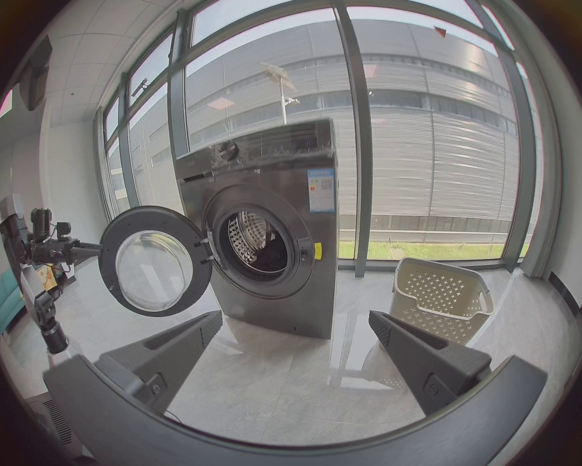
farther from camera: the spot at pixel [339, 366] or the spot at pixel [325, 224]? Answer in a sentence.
It's the spot at pixel [339, 366].
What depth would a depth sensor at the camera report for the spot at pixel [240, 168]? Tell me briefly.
Approximately 41.9 centimeters.
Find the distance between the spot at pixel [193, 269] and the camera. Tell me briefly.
Somewhere near 54.6 centimeters.
